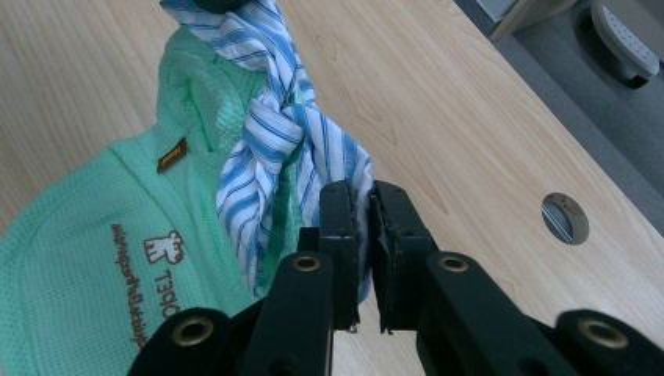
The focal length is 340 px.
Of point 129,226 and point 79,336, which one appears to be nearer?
point 79,336

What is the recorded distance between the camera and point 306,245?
79 millimetres

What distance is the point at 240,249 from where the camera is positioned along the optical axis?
0.319 ft

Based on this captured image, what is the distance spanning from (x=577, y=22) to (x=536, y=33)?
26.6 centimetres

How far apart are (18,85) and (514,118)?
1.368 feet

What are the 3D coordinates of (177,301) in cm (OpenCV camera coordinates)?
(-9.3, 6.9, 20.5)

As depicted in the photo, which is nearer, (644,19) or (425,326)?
(425,326)

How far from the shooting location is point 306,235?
3.22 inches

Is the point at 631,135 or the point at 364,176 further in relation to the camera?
the point at 631,135

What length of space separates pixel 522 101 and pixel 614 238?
15.6 cm

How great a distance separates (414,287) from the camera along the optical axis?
0.07 metres

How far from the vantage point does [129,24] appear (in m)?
0.28

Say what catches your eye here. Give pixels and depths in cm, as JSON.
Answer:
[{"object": "knot", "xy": [279, 118], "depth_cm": 9.6}]

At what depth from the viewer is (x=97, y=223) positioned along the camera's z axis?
21.3 centimetres

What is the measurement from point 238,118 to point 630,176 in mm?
1457

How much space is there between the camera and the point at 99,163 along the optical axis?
22.8 centimetres

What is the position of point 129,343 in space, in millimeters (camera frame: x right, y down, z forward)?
(-114, 88, 191)

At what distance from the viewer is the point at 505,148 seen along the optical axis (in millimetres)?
321
